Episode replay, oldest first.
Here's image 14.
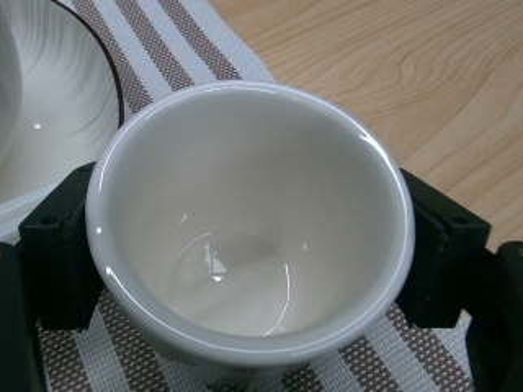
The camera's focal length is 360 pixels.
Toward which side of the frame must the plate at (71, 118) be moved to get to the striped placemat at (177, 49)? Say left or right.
Right
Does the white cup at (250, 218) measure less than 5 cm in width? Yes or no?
No
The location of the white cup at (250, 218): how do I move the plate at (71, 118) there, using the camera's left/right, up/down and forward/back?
7.5 cm to the right, 4.1 cm down, 3.3 cm back
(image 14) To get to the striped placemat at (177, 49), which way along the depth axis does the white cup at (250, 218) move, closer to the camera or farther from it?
Farther
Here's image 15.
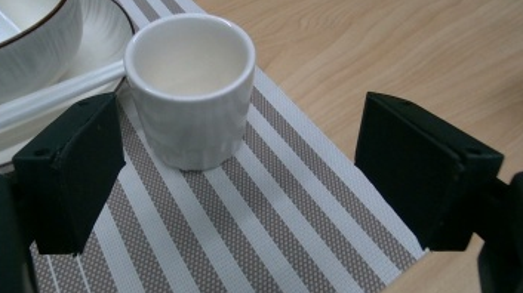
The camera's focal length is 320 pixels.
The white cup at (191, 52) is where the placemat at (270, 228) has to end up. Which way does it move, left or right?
Left
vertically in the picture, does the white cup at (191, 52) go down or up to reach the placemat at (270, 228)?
Down
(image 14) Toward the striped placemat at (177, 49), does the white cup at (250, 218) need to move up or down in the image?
Up
